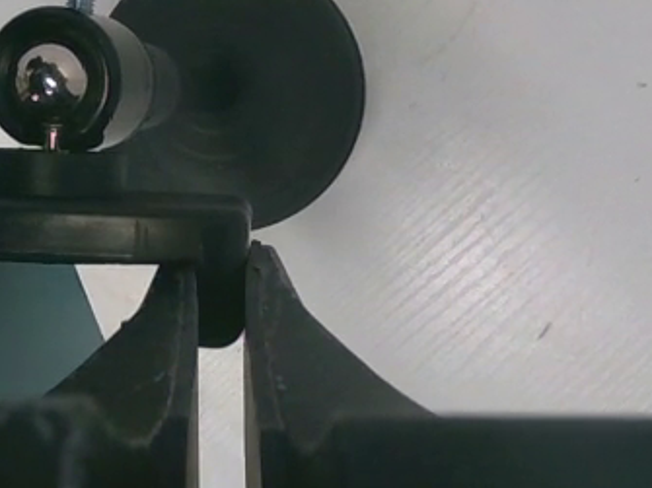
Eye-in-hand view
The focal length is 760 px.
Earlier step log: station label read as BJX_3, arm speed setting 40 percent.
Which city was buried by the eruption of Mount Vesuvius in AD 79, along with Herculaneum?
Pompeii was buried by that eruption.
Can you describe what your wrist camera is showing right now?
Two dark gripper fingers are around part of a black device with a round black base and a shiny metal ball in a cylindrical holder, above a pale, lightly streaked surface.
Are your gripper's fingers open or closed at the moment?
They are nearly closed, with a narrow gap between them where part of a black object sits.
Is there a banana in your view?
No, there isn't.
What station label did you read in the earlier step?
The station label was BJX_3.
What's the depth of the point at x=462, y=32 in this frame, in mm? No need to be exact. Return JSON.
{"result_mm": 300}
